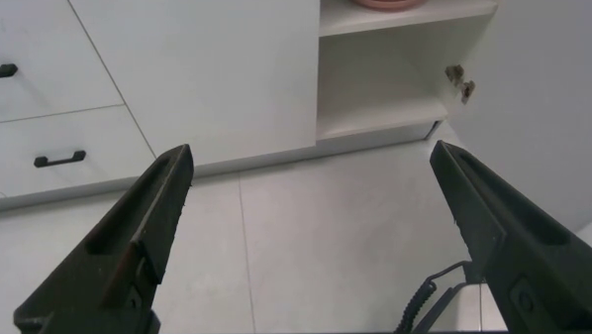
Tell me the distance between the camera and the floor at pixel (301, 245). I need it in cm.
79.7 centimetres
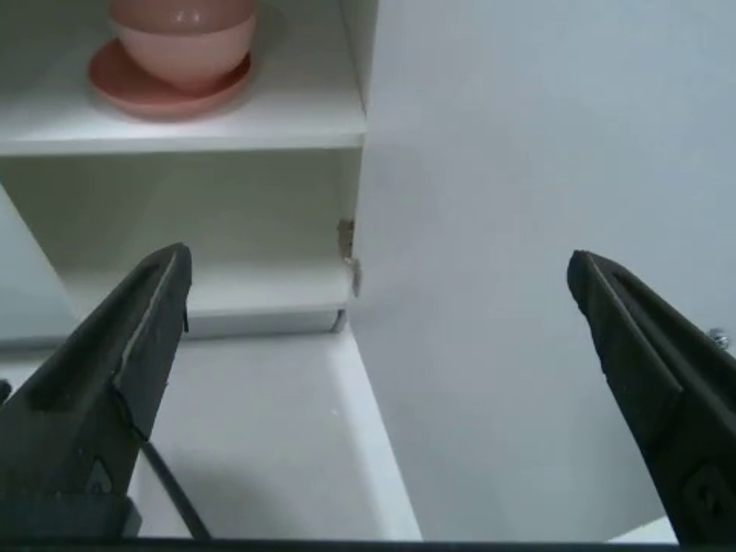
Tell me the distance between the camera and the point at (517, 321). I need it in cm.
29.9 centimetres
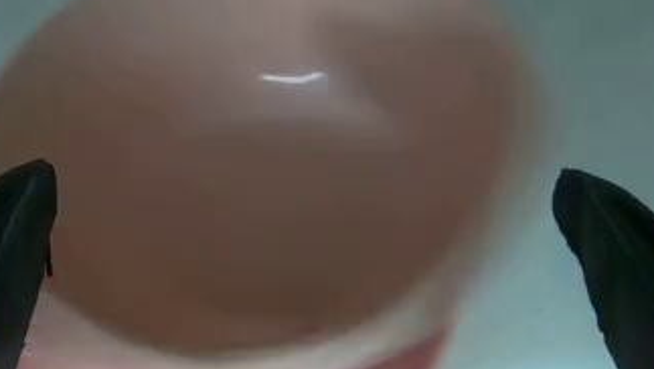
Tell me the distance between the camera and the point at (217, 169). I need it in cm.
25.3 centimetres
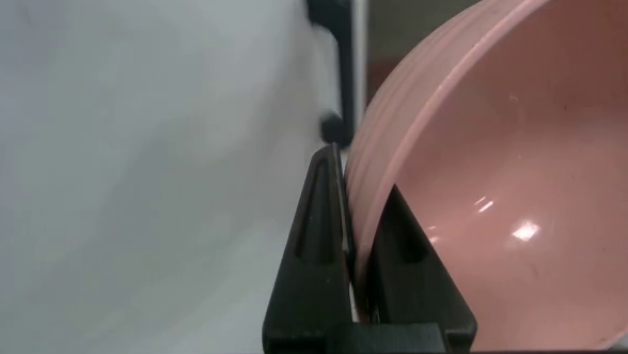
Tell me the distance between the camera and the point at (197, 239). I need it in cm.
20.6 centimetres
